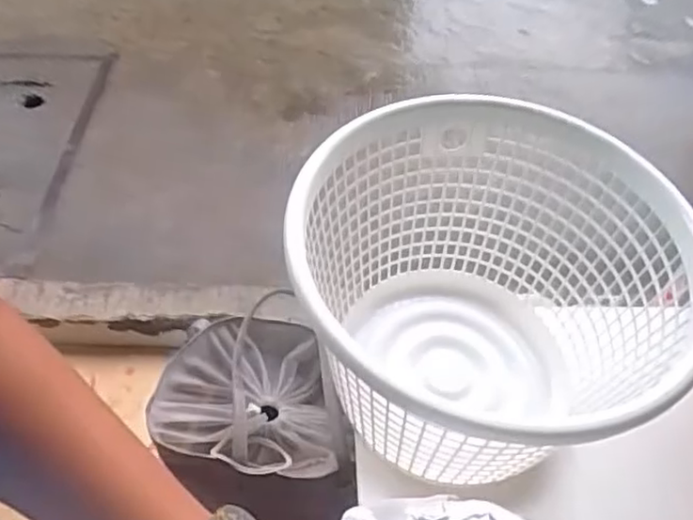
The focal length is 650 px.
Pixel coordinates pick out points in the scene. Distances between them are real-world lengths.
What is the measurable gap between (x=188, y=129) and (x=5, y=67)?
66.6 centimetres

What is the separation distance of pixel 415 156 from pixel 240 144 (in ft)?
3.691

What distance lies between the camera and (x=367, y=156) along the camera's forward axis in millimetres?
820

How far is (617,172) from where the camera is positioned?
2.668ft

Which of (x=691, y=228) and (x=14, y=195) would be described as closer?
(x=691, y=228)

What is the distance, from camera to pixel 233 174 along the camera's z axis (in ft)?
6.086

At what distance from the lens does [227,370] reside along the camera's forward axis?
39.50 inches

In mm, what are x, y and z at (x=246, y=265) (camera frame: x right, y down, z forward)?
(-274, 14, 1787)

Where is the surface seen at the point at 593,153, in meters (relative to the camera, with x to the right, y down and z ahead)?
(0.313, -0.135, 0.819)

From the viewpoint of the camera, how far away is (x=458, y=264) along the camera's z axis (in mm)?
1023

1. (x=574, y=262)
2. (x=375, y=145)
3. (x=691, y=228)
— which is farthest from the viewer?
(x=574, y=262)

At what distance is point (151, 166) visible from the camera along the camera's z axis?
1.878 m

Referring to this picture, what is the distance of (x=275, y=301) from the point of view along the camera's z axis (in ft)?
3.438

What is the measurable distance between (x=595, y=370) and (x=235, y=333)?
1.732ft

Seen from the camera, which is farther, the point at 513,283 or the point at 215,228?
the point at 215,228

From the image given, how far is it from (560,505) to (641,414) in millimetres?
457

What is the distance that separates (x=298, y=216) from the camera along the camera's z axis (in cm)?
70.3

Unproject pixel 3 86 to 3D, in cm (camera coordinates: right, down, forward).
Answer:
(-105.9, -53.8, 198.4)

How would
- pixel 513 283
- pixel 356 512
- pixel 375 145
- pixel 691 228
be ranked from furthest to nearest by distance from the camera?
pixel 513 283 → pixel 375 145 → pixel 691 228 → pixel 356 512

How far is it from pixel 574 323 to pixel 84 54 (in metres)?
1.895

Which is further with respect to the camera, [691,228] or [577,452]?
[577,452]

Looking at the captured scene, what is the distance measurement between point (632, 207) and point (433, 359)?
342mm

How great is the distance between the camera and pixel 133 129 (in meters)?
1.912
